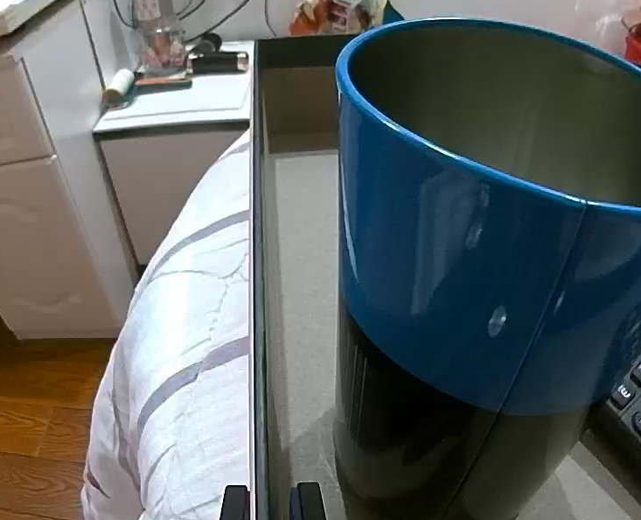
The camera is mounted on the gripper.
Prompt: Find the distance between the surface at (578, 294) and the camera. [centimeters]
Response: Estimated at 7.0 centimeters.

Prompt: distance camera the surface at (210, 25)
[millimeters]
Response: 1144 millimeters or so.

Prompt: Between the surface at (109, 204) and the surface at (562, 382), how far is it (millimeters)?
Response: It comes to 1027 millimeters.

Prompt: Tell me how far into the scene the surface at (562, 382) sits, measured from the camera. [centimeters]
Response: It's 8.4 centimeters away.

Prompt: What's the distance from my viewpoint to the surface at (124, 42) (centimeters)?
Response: Roughly 102.9 centimeters from the viewpoint.

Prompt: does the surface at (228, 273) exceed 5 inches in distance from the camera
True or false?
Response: true

